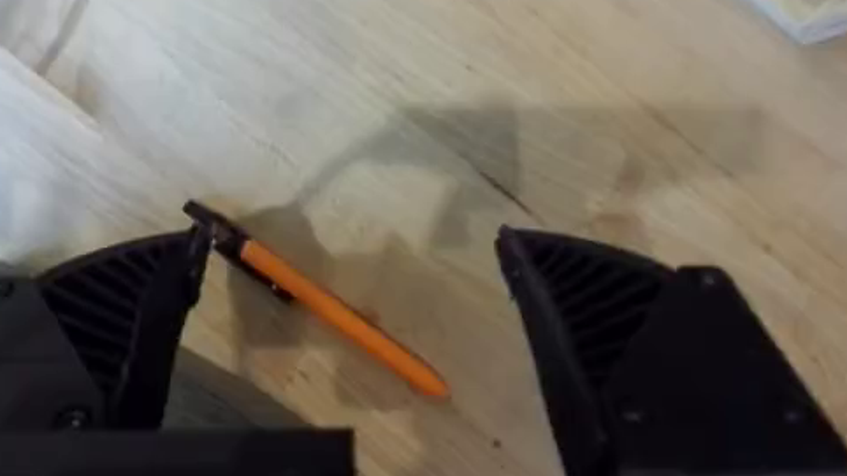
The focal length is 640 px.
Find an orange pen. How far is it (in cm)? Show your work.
Location: (236, 246)
Edge pixels: (185, 209), (447, 395)
Size in pixels = sqrt((447 - 185)^2 + (395 - 209)^2) = 321 px
True size: about 14.7 cm
Depth = focal length * true size / size in pixels = 640 * 14.7 / 321 = 29.3 cm
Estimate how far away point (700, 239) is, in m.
0.28
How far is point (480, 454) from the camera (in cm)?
29.6
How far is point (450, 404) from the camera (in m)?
0.30
